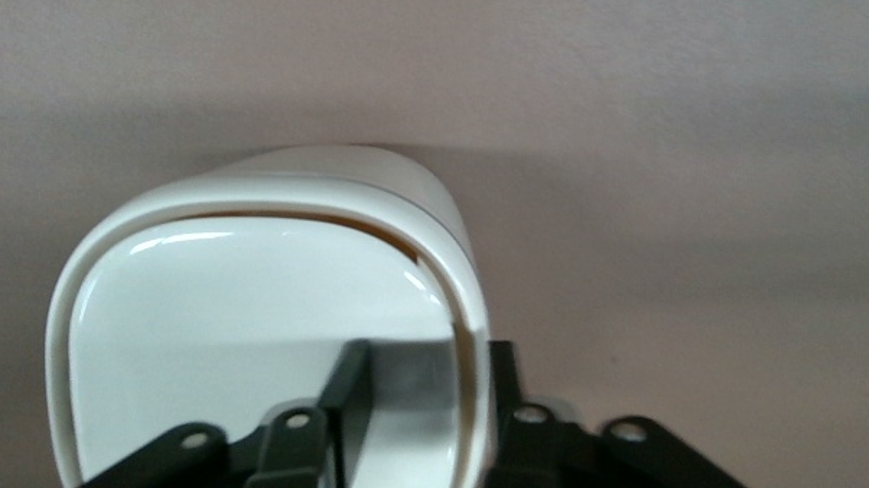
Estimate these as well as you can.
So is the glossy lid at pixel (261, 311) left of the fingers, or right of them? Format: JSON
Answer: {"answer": "left"}
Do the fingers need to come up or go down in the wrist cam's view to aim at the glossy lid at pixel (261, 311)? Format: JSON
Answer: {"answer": "up"}
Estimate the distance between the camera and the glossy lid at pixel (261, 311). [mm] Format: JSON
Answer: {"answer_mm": 157}
